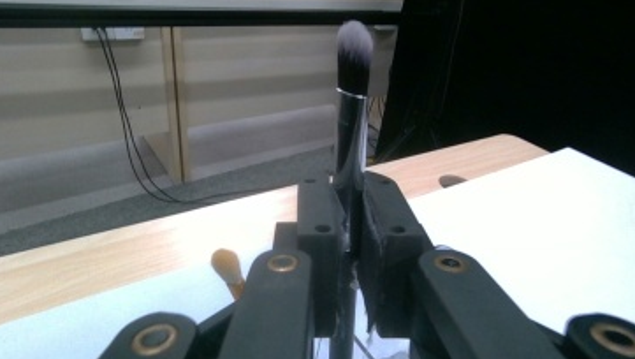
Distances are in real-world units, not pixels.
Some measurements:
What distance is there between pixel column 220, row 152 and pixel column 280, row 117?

0.34 m

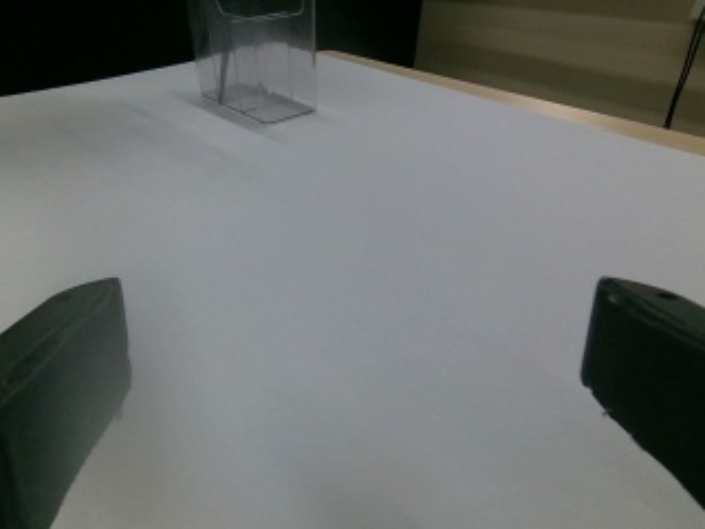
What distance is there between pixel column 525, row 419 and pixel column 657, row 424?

0.11 m

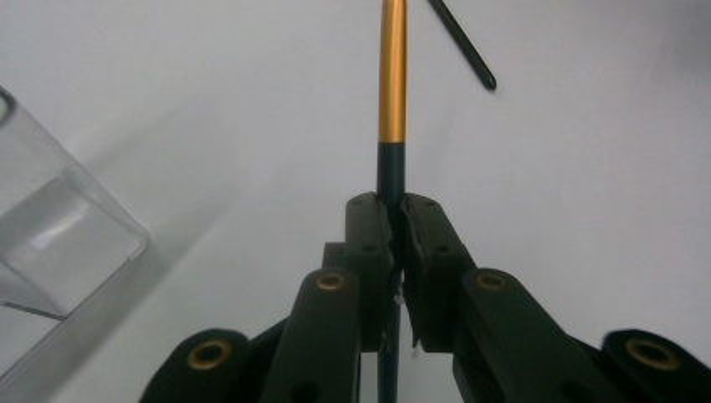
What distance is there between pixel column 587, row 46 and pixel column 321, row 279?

0.30 m

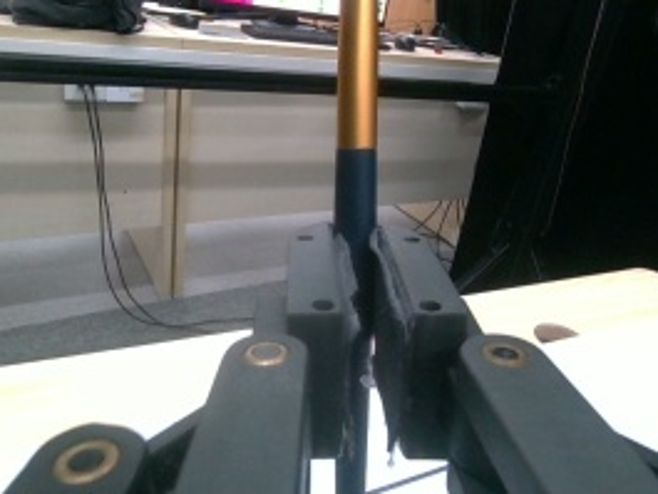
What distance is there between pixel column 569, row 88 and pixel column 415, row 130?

0.54 m

